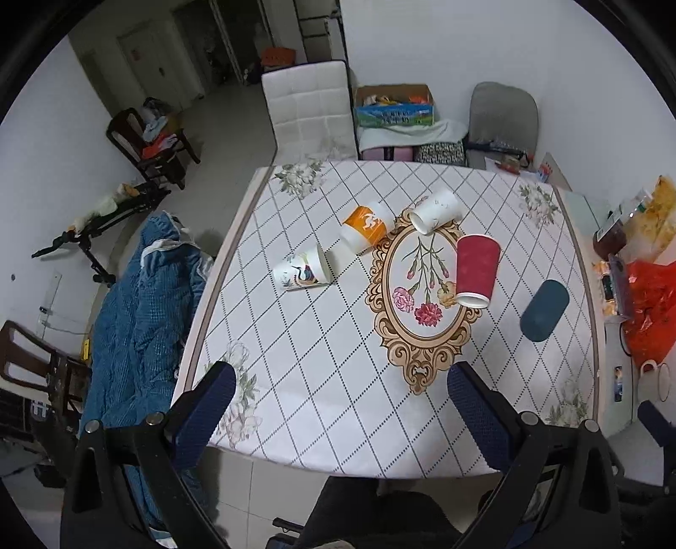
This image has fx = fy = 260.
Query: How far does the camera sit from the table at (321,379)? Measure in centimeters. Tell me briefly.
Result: About 40.4 centimeters.
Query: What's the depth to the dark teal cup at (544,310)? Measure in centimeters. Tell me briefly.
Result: Maybe 34.0 centimeters.
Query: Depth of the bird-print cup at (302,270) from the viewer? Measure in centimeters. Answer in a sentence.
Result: The bird-print cup at (302,270) sits about 43.1 centimeters away.
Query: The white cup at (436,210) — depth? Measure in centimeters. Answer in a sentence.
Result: The depth is 45.4 centimeters.
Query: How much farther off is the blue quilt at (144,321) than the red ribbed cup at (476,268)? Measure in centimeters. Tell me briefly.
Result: Something like 37.2 centimeters.
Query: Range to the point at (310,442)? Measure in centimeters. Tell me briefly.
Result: Roughly 35.9 centimeters from the viewpoint.
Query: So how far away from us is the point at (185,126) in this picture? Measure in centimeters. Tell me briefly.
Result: Roughly 264.4 centimeters from the viewpoint.
